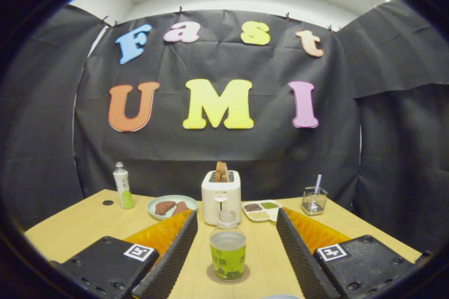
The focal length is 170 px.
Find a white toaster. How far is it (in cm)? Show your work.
Position in the image: (226, 190)
Edge pixels: (201, 198), (240, 197)
Size in pixels = √((240 - 201)² + (198 - 197)²) = 39 px
Actual size ≈ 11.6 cm
Distance = focal length × actual size / size in pixels = 170 × 11.6 / 39 = 50.6 cm
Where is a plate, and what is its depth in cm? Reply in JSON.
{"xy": [178, 198], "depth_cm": 63.5}
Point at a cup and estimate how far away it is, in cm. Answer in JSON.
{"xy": [313, 203], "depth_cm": 51.7}
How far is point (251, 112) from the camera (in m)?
0.791
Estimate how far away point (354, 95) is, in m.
0.838
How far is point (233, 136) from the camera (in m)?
0.774
